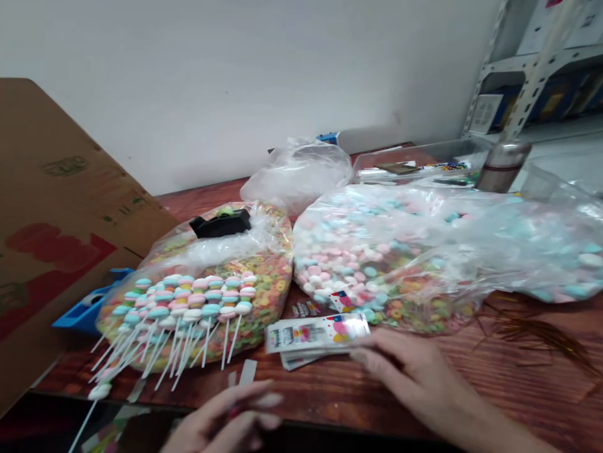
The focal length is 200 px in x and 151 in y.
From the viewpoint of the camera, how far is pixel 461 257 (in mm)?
341

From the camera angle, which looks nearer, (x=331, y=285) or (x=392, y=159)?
(x=331, y=285)

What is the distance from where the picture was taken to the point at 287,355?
34.3 cm

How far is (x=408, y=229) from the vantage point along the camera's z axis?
402 millimetres

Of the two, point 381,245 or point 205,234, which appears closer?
point 381,245

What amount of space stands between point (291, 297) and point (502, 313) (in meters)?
0.376

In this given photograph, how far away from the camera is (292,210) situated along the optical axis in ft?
1.988

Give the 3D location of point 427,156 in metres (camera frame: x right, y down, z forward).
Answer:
(0.486, -0.360, 0.771)

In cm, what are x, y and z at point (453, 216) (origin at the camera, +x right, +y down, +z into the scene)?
(31.5, -2.8, 41.5)

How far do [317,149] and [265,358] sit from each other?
0.643 meters

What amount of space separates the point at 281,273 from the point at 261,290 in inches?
2.25

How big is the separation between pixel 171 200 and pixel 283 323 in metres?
1.205

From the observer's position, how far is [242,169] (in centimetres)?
121.1

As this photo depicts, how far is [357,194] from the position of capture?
46.4 centimetres

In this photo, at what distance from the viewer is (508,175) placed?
1.467 ft

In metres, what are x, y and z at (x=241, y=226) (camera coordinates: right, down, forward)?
(-0.148, 0.000, 0.486)

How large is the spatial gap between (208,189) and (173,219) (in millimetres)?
406

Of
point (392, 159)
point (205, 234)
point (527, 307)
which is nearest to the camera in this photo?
point (527, 307)

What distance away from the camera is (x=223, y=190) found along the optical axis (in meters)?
1.066

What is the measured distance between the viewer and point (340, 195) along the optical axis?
0.468 meters

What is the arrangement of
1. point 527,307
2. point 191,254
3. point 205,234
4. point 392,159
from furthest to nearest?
point 392,159 → point 205,234 → point 191,254 → point 527,307

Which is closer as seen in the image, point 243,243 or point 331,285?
point 331,285

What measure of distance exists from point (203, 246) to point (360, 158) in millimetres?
718
